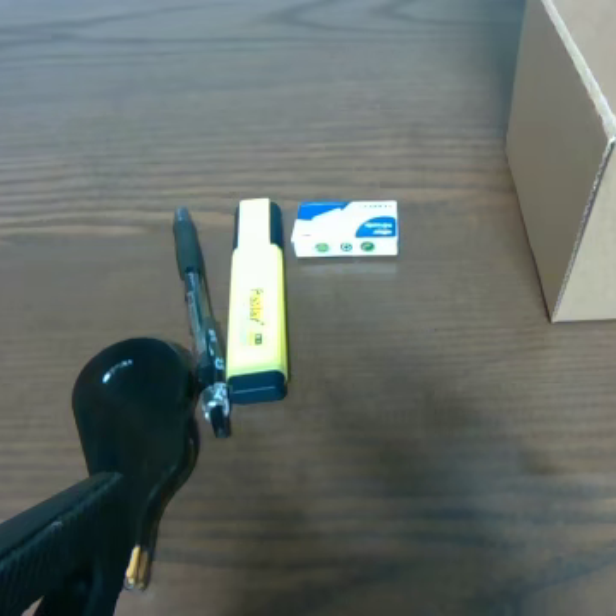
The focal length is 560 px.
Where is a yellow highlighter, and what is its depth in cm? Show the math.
Pixel: (255, 302)
Endpoints: (230, 301), (284, 301)
Size in the image = 284 - 230 = 54 px
Physical size ≈ 2.5 cm
Distance = focal length · physical size / size in the image = 560 · 2.5 / 54 = 25.9 cm
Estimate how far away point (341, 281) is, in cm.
27.8
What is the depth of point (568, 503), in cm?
20.7
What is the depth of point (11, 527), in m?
0.07
